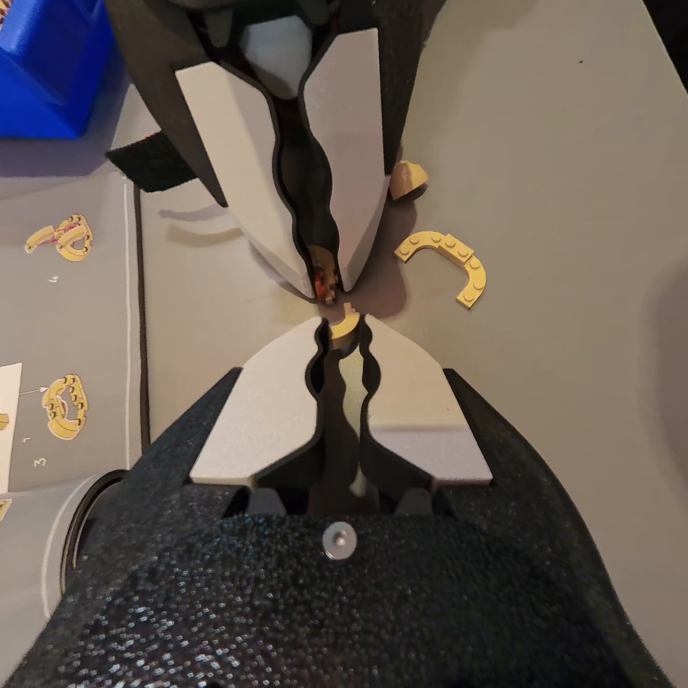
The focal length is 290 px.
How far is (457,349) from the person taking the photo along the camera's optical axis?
14.2 cm

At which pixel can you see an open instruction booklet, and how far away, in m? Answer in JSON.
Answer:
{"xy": [67, 297], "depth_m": 0.164}

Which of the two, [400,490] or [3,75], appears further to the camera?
[3,75]

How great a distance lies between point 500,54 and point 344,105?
0.157m

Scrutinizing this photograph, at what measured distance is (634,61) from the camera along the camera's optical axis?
0.550 ft

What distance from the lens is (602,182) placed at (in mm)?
153

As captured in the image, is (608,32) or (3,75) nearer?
(3,75)

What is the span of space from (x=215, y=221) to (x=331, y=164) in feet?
0.308

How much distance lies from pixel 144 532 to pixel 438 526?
0.054m

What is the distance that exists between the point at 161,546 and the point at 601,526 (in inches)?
6.31

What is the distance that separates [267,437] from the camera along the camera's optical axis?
0.233 feet

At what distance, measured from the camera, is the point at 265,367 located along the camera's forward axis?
9.4cm

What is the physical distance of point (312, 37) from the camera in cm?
10.3

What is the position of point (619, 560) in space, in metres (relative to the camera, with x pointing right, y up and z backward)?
(0.111, -0.087, -0.117)

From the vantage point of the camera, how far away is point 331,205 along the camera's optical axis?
11.8 cm

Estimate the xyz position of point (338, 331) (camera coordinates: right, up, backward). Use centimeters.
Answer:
(-0.3, 0.6, -13.1)

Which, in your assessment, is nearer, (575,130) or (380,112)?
(380,112)

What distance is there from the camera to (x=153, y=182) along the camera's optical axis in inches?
5.91

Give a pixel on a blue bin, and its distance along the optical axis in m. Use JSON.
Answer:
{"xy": [44, 67], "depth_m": 0.154}

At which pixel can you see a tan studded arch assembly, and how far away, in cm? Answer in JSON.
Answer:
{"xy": [457, 247], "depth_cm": 14.7}
